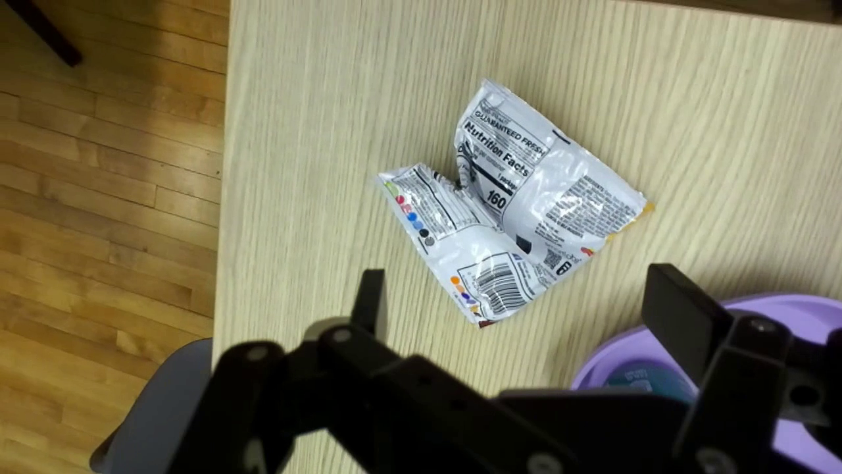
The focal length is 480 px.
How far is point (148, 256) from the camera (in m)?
1.20
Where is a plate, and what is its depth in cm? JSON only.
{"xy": [789, 306], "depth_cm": 27.5}
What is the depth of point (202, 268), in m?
1.19
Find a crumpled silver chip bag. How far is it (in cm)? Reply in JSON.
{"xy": [546, 191], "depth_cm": 26.9}
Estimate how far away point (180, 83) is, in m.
1.09
